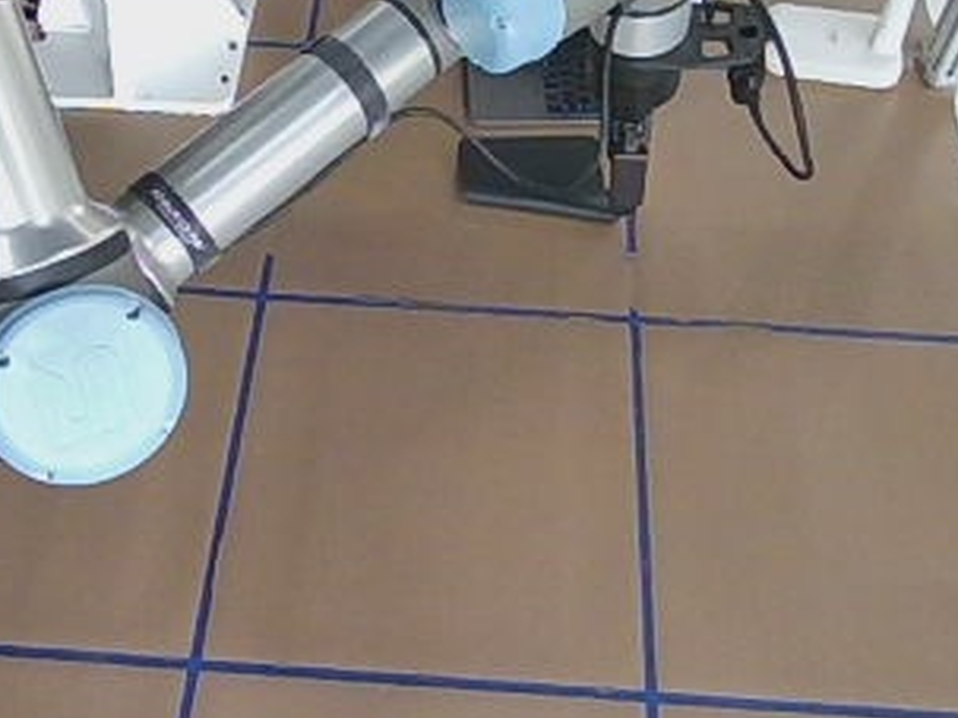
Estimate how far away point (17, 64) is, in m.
0.620
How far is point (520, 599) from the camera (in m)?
1.058
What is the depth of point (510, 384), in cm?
119.0
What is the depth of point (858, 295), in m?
1.261
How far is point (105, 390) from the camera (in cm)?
64.2
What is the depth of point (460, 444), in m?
1.149
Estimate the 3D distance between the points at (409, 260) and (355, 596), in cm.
39.2
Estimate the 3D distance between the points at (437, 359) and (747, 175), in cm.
44.3
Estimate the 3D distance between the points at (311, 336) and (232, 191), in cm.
42.2
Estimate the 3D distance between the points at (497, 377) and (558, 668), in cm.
30.6
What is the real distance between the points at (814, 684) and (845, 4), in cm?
91.3
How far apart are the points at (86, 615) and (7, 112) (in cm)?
57.3
